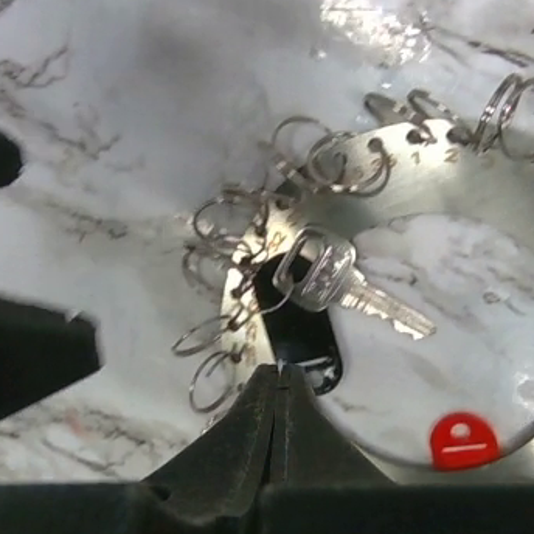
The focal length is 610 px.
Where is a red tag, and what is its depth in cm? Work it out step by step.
Pixel: (464, 443)
Edges: (430, 445), (495, 435)
Size in the image = sqrt((495 - 430)^2 + (445 - 435)^2) = 66 px
True size ≈ 2.1 cm
Depth = focal length * true size / size in the image = 610 * 2.1 / 66 = 19.4 cm
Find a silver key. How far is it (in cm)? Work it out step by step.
Pixel: (334, 281)
Edges: (290, 252), (422, 337)
Size in the image = sqrt((422 - 290)^2 + (337 - 252)^2) = 157 px
True size ≈ 5.0 cm
Depth = focal length * true size / size in the image = 610 * 5.0 / 157 = 19.4 cm
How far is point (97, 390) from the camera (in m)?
0.229
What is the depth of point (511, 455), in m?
0.200
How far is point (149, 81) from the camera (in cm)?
19.2
